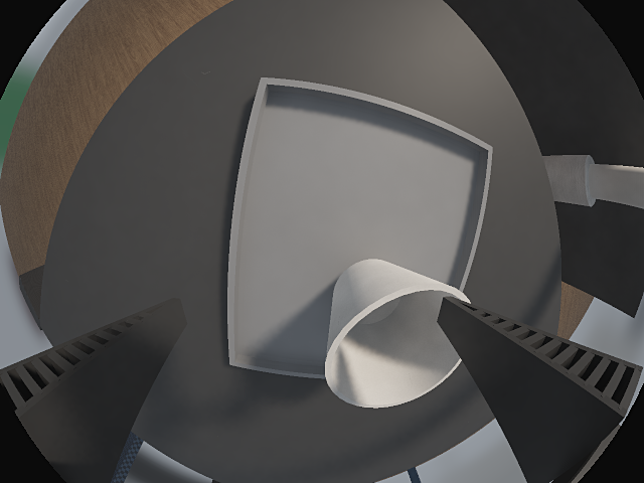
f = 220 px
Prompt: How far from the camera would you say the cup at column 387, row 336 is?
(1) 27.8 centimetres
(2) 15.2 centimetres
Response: (2) 15.2 centimetres

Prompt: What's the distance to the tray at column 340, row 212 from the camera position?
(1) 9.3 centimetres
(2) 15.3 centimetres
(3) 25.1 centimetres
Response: (2) 15.3 centimetres

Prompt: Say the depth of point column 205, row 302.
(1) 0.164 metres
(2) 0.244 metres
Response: (1) 0.164 metres

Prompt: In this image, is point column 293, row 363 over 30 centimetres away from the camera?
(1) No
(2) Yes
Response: (1) No

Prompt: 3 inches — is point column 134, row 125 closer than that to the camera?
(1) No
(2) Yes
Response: (1) No

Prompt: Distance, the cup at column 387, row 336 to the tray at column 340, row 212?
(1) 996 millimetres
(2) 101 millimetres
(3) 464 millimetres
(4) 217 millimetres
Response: (2) 101 millimetres

